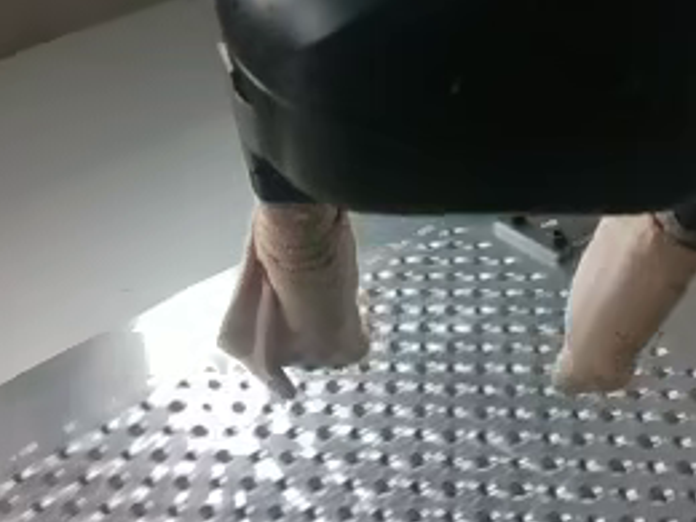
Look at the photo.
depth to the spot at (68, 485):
13.9 in
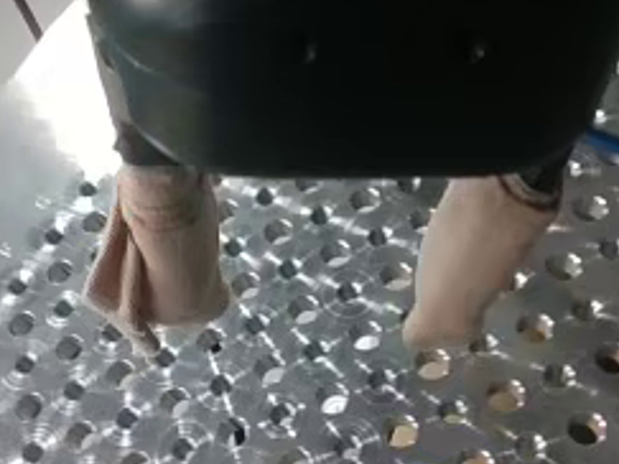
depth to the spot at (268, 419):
8.1 in
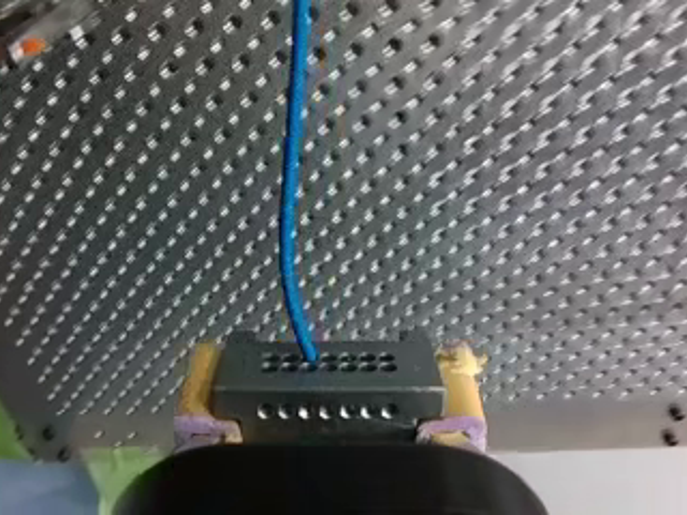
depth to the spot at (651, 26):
12.3 in
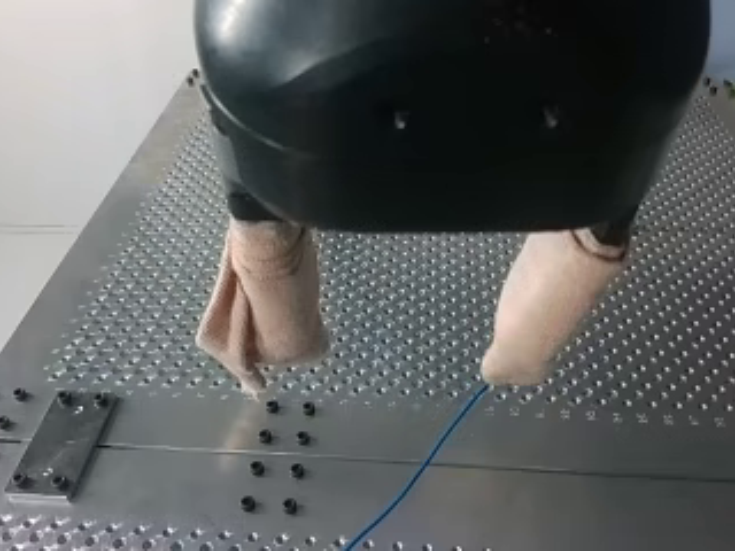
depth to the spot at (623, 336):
24.8 in
